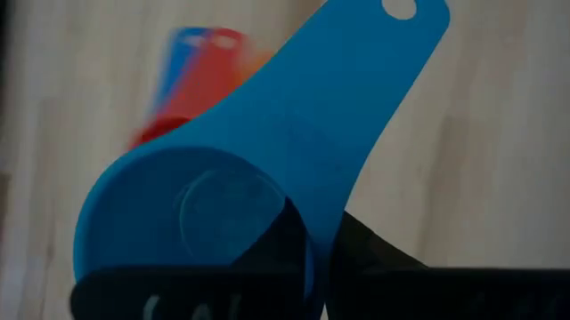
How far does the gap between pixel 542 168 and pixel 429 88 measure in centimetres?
11.0

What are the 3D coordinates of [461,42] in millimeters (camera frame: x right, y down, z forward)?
(139, -96, 227)

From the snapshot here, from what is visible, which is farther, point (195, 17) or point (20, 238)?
point (20, 238)

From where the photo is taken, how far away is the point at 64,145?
258 mm

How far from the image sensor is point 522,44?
22.4 cm

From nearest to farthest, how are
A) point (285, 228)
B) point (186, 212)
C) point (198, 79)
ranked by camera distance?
point (285, 228) → point (186, 212) → point (198, 79)

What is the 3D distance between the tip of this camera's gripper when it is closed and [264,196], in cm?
2.6

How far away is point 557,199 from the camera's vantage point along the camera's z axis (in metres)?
0.228

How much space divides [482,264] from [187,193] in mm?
242

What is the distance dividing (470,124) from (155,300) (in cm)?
25.9

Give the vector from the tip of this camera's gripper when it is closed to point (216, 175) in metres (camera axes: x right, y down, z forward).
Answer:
(-0.040, -0.014, 0.015)

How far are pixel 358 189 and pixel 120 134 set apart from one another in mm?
212

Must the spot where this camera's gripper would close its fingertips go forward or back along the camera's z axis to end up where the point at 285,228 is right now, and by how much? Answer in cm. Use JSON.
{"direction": "back", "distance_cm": 3.2}

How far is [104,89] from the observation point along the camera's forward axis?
25.2 cm

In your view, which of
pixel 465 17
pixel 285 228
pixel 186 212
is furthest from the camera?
pixel 465 17

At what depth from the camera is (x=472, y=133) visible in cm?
23.0

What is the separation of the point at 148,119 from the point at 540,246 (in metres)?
0.343

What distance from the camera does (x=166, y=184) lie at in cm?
11.4

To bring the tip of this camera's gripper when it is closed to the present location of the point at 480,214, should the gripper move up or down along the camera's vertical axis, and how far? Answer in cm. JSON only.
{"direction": "down", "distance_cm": 2.3}

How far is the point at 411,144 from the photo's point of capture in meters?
0.234

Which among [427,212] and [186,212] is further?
[427,212]

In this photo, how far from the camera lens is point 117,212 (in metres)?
0.101

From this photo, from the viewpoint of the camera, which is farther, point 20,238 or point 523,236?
point 20,238

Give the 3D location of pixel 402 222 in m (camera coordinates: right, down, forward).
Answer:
(0.095, 0.050, 0.238)

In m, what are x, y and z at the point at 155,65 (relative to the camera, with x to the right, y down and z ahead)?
(-0.114, -0.085, 0.248)

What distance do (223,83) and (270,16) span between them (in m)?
0.092

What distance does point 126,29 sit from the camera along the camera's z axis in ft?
0.814
